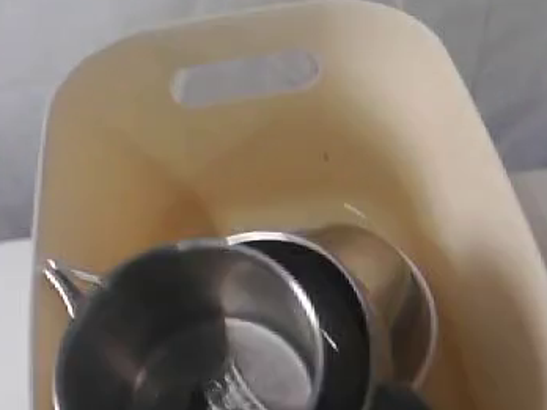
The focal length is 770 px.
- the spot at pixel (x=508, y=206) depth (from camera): 29cm
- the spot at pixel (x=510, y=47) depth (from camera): 49cm
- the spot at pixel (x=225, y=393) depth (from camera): 26cm
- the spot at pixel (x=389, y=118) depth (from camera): 40cm
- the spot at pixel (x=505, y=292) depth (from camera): 29cm
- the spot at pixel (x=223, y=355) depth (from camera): 27cm
